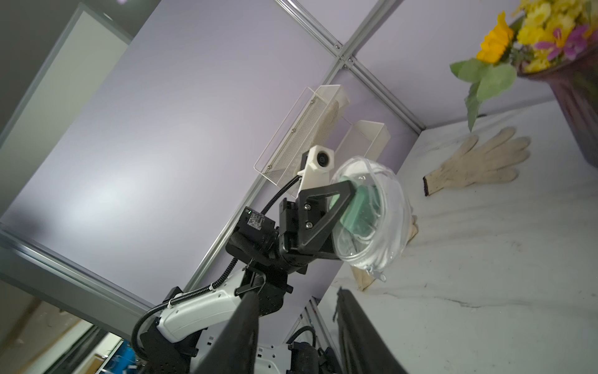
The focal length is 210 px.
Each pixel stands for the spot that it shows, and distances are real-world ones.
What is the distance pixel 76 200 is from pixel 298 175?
2.421ft

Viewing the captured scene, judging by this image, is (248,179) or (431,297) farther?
(248,179)

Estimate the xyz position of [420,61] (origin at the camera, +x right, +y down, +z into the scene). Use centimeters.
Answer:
(35.5, -32.1, 59.4)

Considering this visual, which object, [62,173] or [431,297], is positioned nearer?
[431,297]

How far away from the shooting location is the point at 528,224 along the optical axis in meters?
0.352

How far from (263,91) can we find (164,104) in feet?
1.019

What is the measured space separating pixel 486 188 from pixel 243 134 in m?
0.655

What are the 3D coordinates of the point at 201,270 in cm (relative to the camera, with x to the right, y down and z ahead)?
(-31.0, 27.1, 69.8)

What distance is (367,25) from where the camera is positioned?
57.6cm

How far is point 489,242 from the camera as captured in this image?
1.265 ft

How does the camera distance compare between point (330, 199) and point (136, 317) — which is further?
point (136, 317)

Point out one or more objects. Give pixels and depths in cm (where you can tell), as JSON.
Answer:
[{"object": "mint green plug adapter", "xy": [354, 210], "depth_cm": 18.8}, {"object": "clear oval case", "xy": [372, 223]}]

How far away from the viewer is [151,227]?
670 mm

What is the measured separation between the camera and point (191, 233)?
0.692m

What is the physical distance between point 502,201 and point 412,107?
18.10 inches

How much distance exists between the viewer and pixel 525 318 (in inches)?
11.67

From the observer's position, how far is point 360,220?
0.611 feet

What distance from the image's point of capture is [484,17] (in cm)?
42.7
